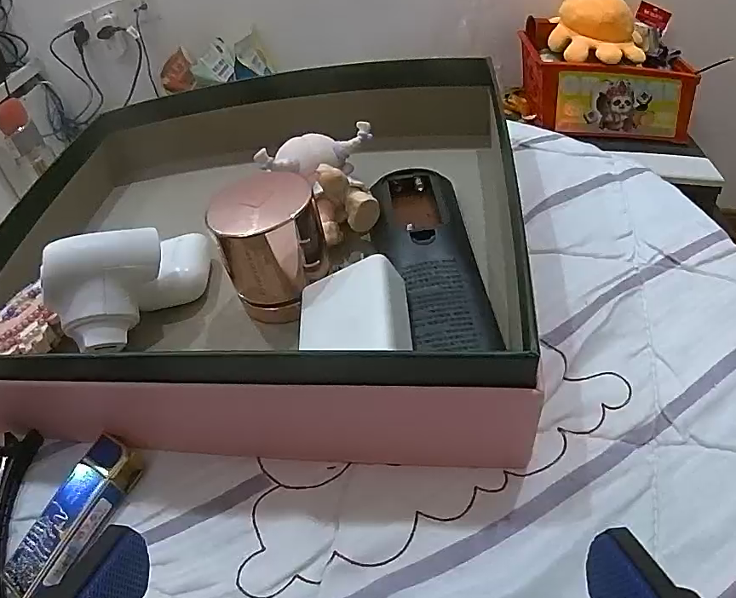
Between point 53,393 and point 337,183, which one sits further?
point 337,183

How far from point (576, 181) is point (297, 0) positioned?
0.963 m

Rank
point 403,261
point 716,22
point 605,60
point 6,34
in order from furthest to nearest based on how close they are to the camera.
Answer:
point 6,34
point 716,22
point 605,60
point 403,261

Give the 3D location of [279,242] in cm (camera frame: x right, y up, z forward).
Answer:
(-3.4, 2.3, 20.5)

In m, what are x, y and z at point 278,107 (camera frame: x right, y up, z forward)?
(-0.059, 0.130, 0.335)

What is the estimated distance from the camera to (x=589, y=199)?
0.271m

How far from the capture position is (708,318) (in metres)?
0.203

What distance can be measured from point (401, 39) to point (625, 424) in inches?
42.33

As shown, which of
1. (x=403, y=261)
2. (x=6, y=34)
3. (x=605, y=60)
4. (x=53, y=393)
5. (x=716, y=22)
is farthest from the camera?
(x=6, y=34)

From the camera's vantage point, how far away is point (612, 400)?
0.183 meters

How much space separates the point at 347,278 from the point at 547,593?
0.136 metres

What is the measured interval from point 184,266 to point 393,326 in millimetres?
121

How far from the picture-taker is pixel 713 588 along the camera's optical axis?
124 millimetres

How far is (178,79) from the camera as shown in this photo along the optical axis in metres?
1.032

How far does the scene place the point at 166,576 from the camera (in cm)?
16.0

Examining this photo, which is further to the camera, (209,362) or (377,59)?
(377,59)

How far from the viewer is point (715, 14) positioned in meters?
0.880

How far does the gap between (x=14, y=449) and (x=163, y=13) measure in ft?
3.738

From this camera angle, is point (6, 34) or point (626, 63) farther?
point (6, 34)

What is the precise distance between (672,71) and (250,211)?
3.115 feet

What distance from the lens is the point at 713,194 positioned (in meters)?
0.845

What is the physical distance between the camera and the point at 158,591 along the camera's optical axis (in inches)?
6.14

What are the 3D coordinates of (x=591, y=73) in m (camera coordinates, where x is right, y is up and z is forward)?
(0.404, 0.429, 0.845)
